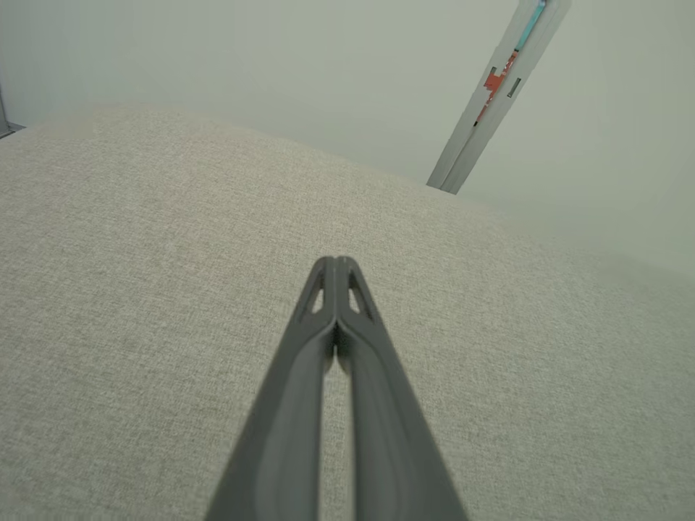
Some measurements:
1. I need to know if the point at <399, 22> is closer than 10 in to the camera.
no
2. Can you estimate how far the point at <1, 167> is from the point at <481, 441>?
Around 15.0 in, point to point.
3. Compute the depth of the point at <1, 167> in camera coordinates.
The point at <1, 167> sits about 9.5 in away.
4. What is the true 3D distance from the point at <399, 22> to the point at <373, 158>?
Around 9.8 in.
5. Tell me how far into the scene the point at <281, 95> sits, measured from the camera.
Depth: 26.6 in.
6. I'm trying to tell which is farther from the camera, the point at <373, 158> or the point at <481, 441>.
Farther: the point at <373, 158>
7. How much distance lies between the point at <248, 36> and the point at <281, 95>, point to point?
Estimated: 4.6 in.
